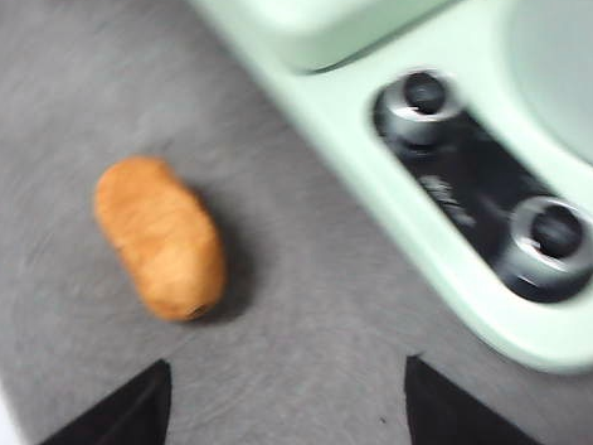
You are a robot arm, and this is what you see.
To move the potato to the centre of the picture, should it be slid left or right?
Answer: right
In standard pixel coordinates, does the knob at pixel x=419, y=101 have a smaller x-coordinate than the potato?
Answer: no
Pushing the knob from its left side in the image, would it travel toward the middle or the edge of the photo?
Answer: the edge
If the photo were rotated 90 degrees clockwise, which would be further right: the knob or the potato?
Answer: the knob
